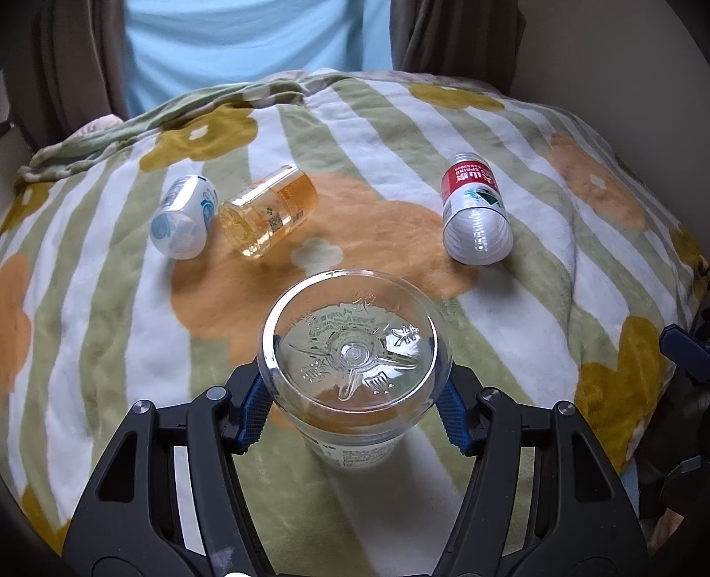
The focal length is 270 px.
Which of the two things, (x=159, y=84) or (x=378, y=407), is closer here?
(x=378, y=407)

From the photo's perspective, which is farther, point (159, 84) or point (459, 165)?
point (159, 84)

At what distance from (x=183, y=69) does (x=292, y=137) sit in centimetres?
80.5

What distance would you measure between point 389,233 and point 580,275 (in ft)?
0.741

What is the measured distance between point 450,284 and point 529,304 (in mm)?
75

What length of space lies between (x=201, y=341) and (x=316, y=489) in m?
0.133

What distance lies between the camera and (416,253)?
236 millimetres

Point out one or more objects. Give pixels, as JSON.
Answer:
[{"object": "striped flower blanket", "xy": [111, 311]}, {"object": "clear plastic cup", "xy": [353, 351]}]

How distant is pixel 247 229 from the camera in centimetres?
21.7

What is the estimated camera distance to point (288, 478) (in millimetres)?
125

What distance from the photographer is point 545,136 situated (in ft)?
1.390

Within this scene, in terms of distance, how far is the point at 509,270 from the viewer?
0.741ft

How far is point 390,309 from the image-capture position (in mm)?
88

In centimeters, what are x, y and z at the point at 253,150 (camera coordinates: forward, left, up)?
(37.5, 15.6, 18.9)

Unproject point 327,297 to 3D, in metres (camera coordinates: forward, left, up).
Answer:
(0.092, 0.009, -0.008)

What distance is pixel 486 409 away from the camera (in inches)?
2.66

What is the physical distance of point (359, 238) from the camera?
25.3cm

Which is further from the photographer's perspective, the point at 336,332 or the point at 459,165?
the point at 459,165
